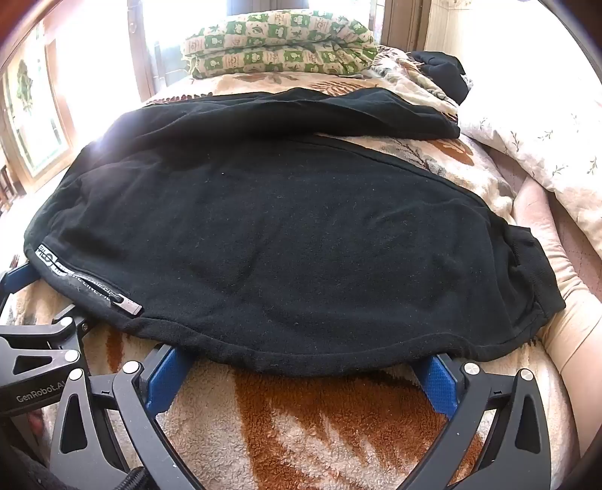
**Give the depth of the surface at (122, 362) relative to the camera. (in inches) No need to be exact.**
3 in

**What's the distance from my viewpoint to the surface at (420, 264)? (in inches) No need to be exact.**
5 in

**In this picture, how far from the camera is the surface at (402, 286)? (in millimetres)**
114 mm

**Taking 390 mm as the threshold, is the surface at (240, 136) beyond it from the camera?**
no

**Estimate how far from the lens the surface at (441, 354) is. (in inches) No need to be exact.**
3 in

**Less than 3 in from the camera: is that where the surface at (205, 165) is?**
no

